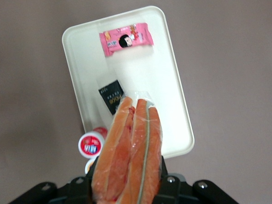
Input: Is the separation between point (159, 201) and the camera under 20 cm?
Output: Yes.
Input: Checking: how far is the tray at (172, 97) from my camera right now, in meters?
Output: Approximately 0.449 m.
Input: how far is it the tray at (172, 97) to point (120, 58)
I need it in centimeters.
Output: Approximately 16.6 cm.
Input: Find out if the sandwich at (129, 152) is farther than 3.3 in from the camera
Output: Yes.
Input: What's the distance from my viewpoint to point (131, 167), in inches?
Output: Approximately 4.7 in.
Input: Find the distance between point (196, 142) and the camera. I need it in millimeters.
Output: Approximately 452 mm.
